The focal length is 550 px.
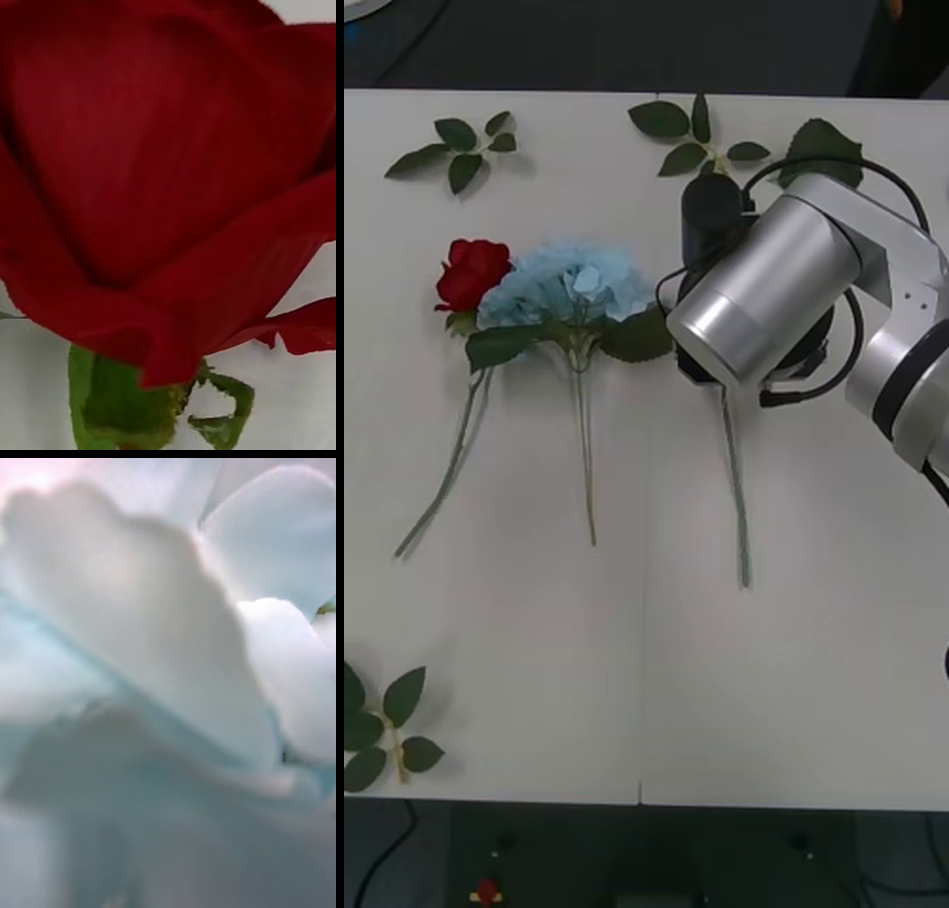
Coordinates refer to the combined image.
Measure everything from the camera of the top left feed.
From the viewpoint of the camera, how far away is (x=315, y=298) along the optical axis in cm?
13.6

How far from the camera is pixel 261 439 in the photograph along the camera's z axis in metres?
0.13

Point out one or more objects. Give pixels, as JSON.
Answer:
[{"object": "red rose", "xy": [151, 147]}]

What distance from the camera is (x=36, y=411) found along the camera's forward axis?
131 millimetres

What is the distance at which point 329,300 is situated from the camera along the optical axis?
5.24 inches

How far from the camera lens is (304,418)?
134 mm

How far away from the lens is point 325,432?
0.13 m

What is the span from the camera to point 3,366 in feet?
0.43

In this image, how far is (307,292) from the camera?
135mm
